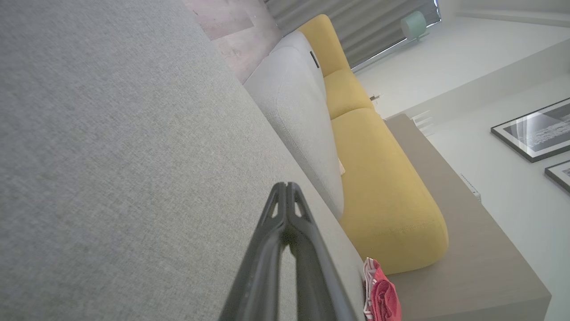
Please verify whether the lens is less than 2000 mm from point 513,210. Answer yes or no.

Yes

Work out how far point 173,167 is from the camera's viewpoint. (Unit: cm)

17.7 cm

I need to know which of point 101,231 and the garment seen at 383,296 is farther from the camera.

The garment seen at 383,296

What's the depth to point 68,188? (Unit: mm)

113 mm

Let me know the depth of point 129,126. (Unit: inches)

6.2 in

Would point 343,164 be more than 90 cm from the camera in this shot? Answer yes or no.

Yes

